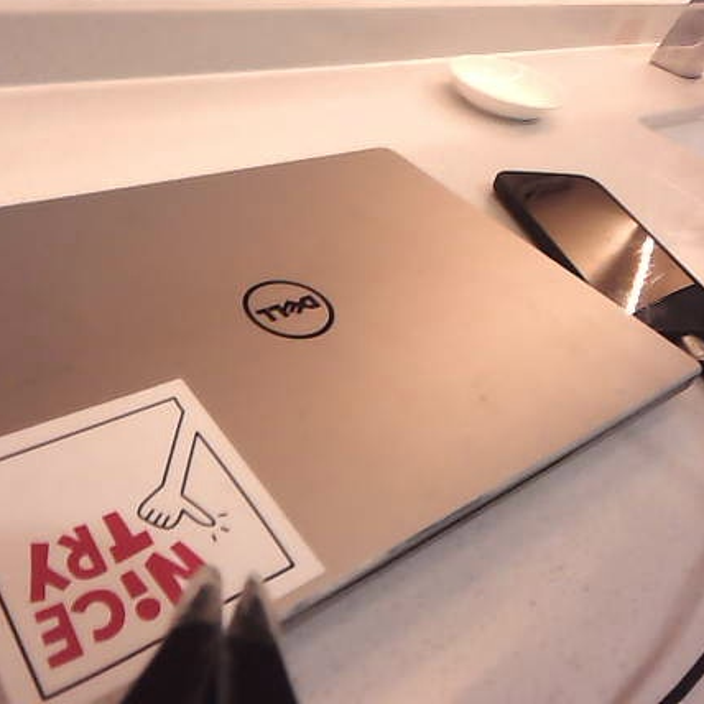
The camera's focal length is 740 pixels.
From the end effector fingertips to the closed Dell laptop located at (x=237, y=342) it is 20.4 cm.
